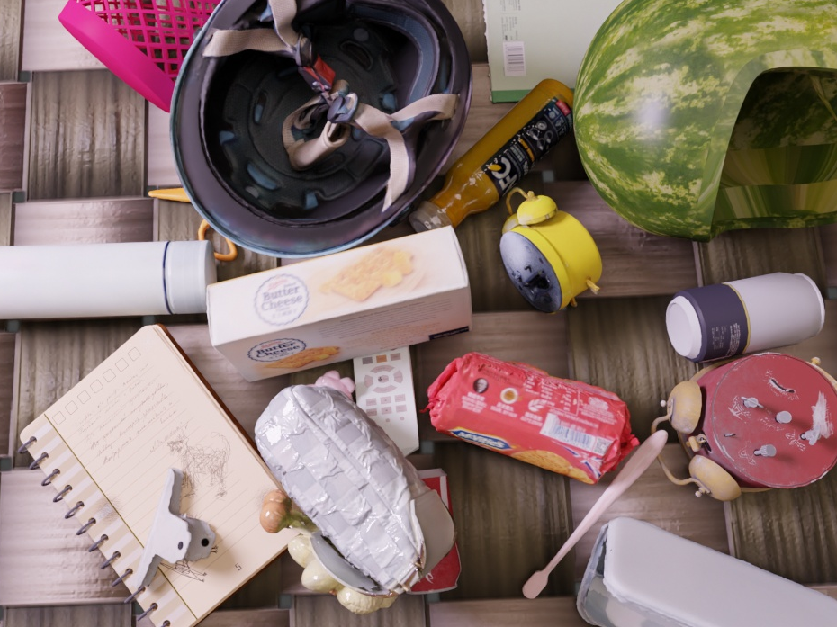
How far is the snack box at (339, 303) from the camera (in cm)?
68.9
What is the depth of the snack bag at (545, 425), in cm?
70.0
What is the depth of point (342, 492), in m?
0.576
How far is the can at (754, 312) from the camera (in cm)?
72.3
